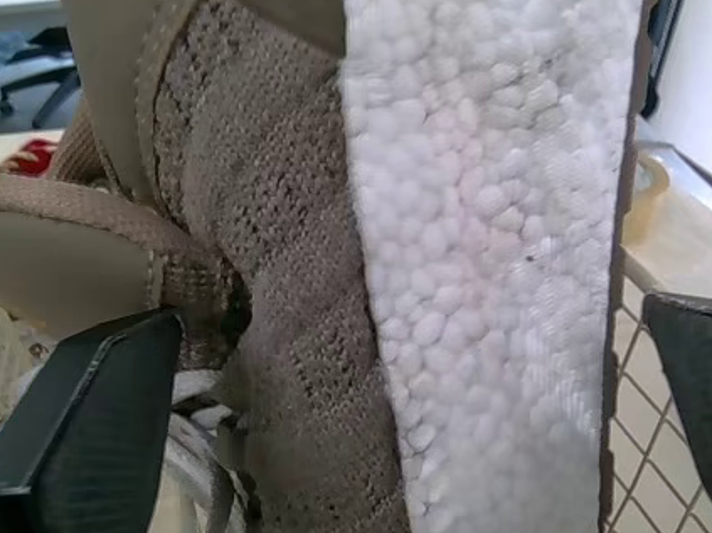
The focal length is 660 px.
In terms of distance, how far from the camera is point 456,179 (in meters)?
0.072

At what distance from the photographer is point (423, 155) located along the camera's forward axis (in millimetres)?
70

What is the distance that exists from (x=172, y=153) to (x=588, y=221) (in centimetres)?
5.6

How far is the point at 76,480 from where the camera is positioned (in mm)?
65

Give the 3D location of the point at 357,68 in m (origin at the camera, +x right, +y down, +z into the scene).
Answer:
(0.000, -0.020, 0.067)

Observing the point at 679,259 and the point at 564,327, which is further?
the point at 679,259

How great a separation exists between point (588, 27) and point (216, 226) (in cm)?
5.2

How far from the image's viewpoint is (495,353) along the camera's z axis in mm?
79

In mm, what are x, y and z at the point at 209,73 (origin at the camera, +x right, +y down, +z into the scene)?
(-18, -23, 81)

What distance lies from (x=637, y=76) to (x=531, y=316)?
31mm

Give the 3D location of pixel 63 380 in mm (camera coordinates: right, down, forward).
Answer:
(-32, 13, 72)

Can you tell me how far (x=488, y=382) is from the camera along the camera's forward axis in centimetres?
7.9

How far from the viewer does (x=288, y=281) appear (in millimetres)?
84

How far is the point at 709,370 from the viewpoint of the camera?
0.082m

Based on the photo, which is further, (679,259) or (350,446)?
(679,259)

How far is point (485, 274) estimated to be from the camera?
76 millimetres

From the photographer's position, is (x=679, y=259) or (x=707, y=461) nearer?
(x=707, y=461)

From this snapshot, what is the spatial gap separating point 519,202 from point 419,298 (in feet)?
0.051

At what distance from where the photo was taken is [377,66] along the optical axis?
2.65 inches

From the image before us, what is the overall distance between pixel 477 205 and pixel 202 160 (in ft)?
0.123
